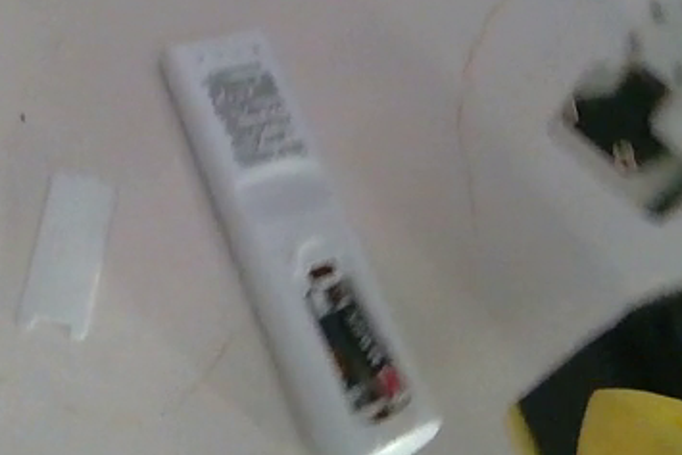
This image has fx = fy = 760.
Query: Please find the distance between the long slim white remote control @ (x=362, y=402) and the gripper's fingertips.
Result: 18.9 cm
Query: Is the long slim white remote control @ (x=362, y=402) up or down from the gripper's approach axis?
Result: down
